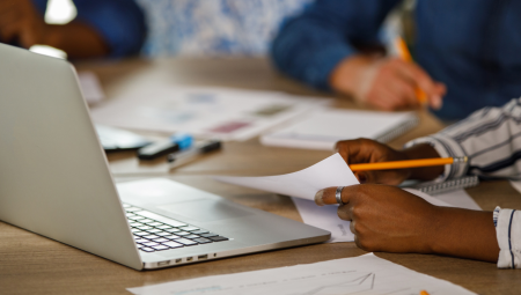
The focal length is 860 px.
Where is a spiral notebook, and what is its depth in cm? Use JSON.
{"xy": [340, 128], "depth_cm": 124.2}
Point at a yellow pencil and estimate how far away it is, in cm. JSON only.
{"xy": [408, 163], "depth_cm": 94.0}
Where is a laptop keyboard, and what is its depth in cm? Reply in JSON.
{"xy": [164, 231], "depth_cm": 85.0}
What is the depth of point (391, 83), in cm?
140.6
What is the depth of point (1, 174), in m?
0.874
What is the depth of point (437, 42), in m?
1.487
